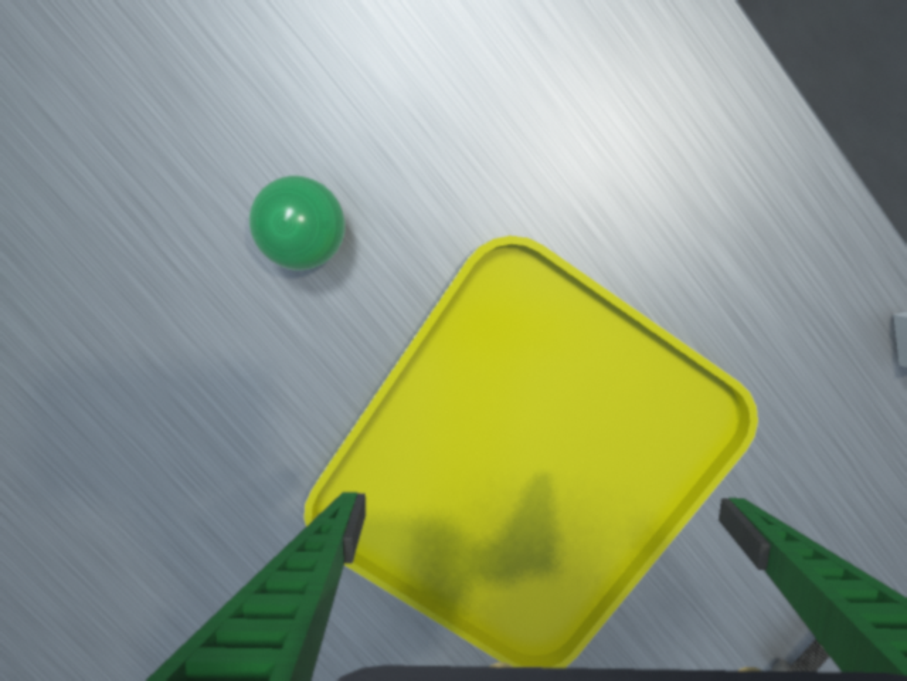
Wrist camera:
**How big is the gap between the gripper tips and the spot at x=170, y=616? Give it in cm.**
~25.3 cm.

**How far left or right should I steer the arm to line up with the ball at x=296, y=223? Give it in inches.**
Left 3.4 in.

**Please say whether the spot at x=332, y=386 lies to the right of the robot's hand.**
No.

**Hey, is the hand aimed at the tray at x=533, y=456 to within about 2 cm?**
No.

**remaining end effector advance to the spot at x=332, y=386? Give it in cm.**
~13.1 cm.

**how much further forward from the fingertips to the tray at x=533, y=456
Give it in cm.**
~12.5 cm.

